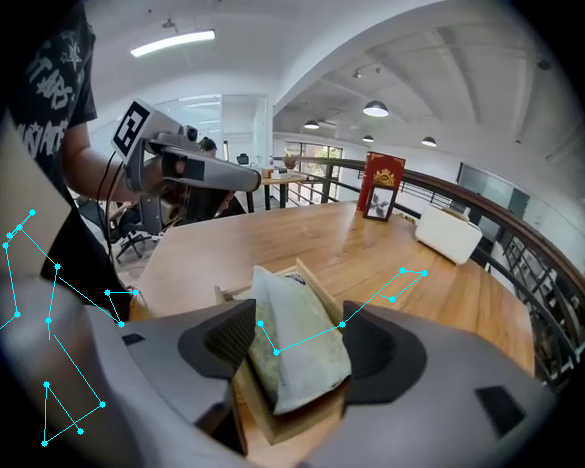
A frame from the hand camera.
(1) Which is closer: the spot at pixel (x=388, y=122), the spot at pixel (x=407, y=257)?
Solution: the spot at pixel (x=407, y=257)
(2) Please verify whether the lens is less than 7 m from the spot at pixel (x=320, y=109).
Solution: yes
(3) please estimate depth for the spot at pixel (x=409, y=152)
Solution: about 4.15 m
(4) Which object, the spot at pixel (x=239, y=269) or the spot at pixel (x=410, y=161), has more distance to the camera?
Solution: the spot at pixel (x=410, y=161)
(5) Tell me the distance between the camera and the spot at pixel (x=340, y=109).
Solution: about 4.14 m
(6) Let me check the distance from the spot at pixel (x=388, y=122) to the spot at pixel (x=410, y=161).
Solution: about 1.82 m
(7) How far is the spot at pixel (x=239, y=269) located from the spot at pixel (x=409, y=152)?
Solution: about 7.00 m
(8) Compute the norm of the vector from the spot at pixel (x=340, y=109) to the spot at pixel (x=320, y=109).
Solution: about 0.79 m
